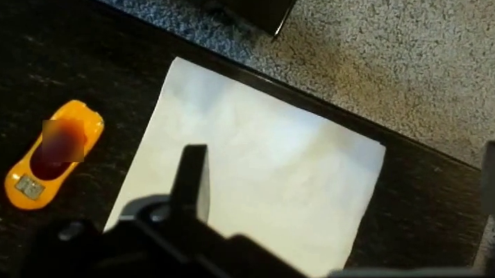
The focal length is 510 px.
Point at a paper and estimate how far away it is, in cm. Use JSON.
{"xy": [292, 165], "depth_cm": 35.6}
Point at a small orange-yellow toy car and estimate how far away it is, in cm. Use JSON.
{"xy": [73, 127], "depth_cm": 31.8}
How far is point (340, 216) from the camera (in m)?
0.36
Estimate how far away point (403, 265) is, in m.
0.37
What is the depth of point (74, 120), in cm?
31.9
